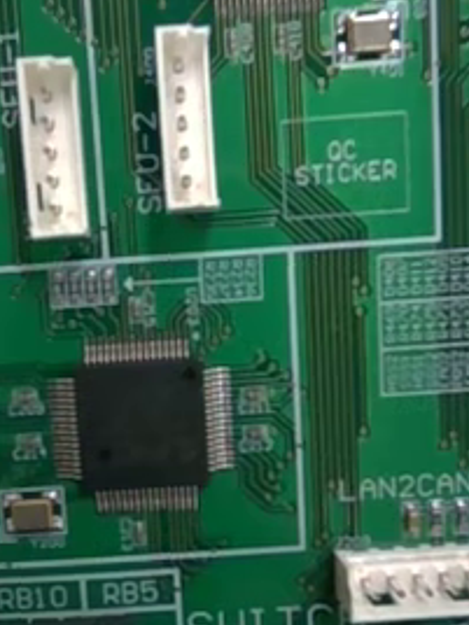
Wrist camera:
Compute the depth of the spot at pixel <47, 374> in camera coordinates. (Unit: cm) ~7.0 centimeters
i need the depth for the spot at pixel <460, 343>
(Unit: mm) ~73 millimeters
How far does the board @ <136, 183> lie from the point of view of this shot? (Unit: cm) ~6.9 centimeters
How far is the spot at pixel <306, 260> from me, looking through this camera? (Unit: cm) ~7.1 centimeters
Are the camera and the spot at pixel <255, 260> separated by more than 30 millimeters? yes
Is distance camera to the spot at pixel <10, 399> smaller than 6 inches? yes
